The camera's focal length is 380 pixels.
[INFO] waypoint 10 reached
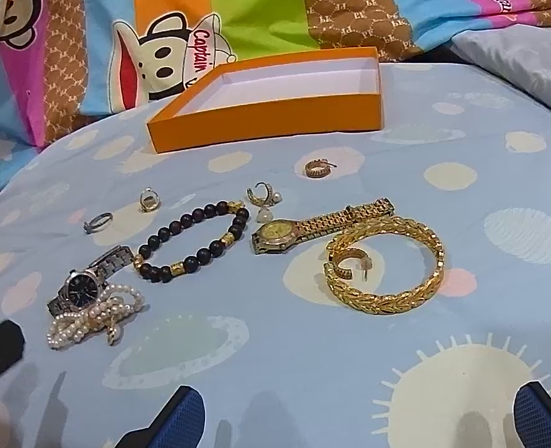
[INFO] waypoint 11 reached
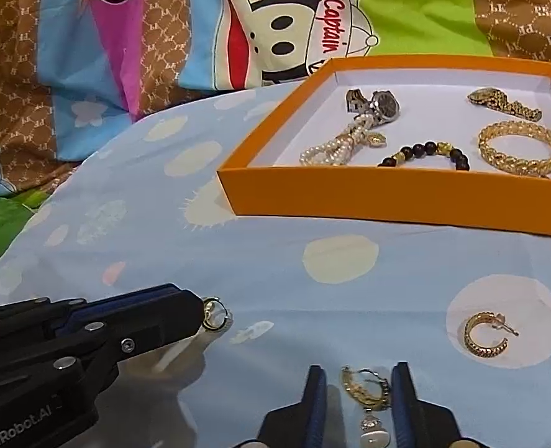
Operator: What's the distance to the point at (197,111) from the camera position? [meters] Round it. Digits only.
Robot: 0.41
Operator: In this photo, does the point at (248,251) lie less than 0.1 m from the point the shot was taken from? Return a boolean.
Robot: False
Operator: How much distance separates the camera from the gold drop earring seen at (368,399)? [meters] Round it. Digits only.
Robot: 0.12
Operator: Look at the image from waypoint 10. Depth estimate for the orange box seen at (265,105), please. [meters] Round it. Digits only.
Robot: 0.30
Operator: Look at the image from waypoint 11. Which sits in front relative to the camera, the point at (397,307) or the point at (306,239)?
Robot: point at (397,307)
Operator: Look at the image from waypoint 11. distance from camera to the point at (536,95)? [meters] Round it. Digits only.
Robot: 0.26
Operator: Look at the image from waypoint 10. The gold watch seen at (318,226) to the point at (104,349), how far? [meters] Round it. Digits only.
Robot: 0.13
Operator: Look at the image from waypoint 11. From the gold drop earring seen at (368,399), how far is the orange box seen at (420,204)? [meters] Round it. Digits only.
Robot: 0.09
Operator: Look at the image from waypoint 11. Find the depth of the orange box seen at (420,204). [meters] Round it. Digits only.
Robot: 0.17
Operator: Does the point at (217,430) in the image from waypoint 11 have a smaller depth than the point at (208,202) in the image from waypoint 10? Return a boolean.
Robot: True
